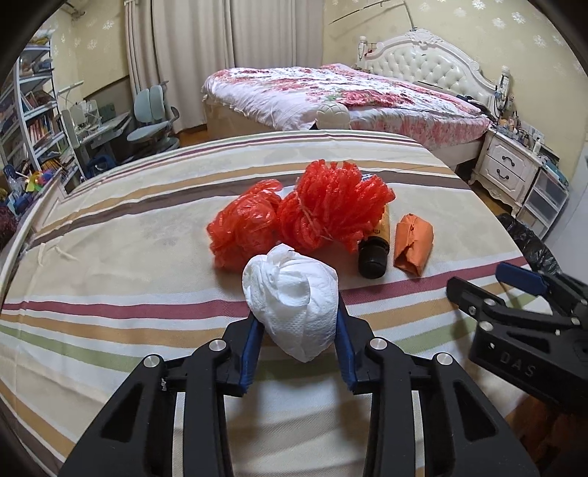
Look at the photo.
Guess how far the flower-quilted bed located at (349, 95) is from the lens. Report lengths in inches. Approximately 24.0in.
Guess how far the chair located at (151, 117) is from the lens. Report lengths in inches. Approximately 65.2in.
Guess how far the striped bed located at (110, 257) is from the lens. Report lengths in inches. Approximately 6.6in.
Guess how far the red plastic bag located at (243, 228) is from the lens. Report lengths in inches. Approximately 5.2in.
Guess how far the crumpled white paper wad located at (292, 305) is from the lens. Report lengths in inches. Approximately 3.6in.
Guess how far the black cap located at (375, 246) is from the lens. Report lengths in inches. Approximately 5.7in.
